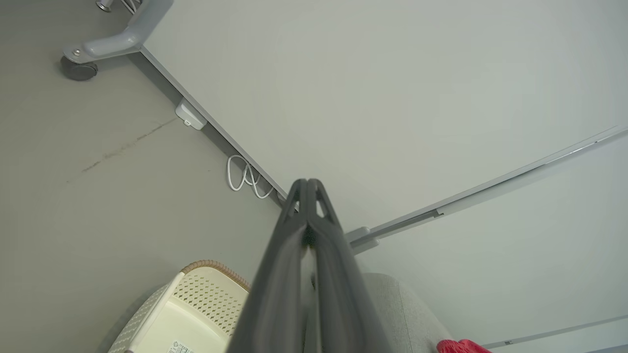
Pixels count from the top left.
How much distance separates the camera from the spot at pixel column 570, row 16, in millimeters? Approximately 509 mm
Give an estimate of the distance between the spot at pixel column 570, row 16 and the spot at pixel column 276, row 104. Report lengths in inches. Approximately 29.2 in
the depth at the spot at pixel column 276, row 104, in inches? Approximately 27.6 in
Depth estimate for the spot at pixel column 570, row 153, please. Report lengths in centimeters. Approximately 68.0 cm
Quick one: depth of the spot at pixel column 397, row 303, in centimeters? Approximately 59.4 cm
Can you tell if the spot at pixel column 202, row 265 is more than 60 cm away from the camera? No
